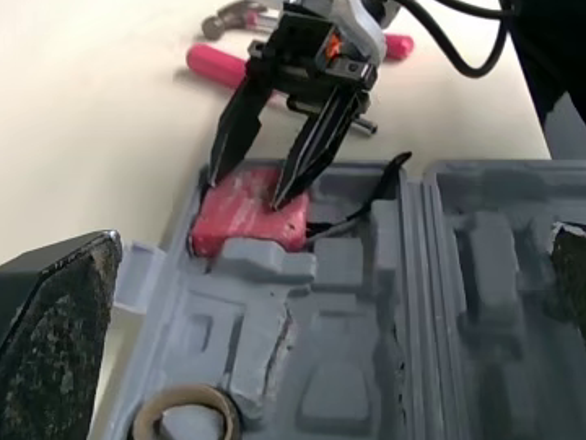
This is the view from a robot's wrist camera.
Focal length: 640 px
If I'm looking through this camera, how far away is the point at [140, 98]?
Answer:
18.0 inches.
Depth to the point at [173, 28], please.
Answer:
21.3 inches.
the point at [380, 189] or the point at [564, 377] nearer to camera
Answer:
The point at [564, 377].
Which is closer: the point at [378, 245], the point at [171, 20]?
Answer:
The point at [378, 245].
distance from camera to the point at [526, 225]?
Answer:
12.6 inches.
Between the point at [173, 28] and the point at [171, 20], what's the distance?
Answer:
0.8 inches.
